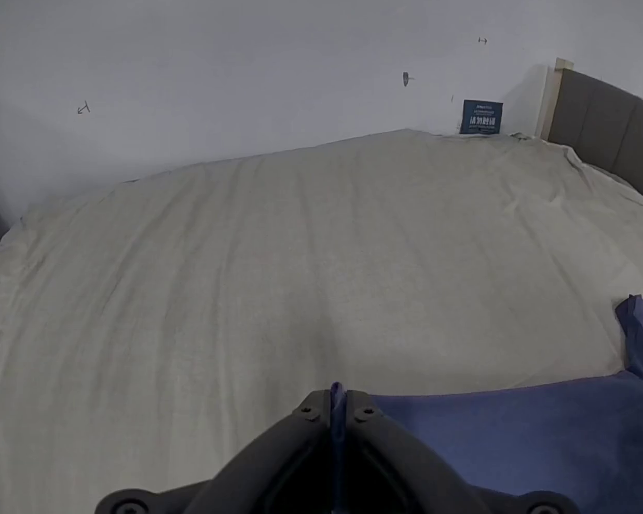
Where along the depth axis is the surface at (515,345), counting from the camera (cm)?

~29.3cm

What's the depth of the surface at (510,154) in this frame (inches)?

~27.8in

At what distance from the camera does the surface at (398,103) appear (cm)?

~81.3cm

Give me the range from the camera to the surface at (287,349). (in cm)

~31.6cm

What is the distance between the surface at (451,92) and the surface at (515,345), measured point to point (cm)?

~83.9cm

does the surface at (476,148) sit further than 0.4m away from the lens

Yes

